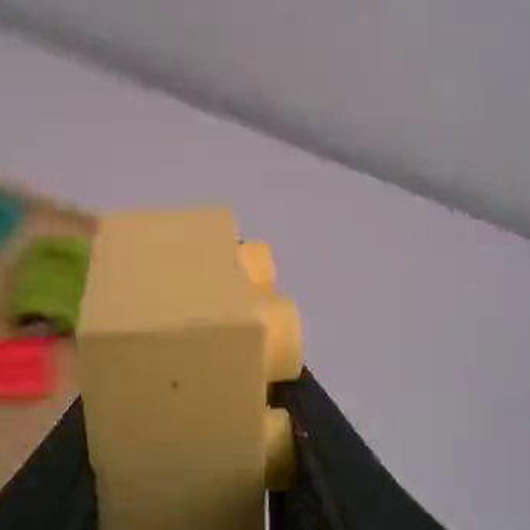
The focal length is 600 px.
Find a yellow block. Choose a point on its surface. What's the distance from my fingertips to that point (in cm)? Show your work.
Where the fingertips would meet: pixel (200, 393), depth ≈ 9.5 cm
Yellow block: pixel (173, 370), depth ≈ 6.4 cm
Forward = object depth - fingertip depth = 6.4 - 9.5 = -3.1 cm
Right of the fingertips ≈ -0.3 cm
Down from the fingertips ≈ -1.4 cm
Distance = sqrt(forward^2 + right^2 + down^2) = sqrt((-3.1)^2 + (-0.3)^2 + (-1.4)^2) = 3.4 cm
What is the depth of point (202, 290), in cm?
7.0
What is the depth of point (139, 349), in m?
0.06
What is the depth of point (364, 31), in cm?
48.1
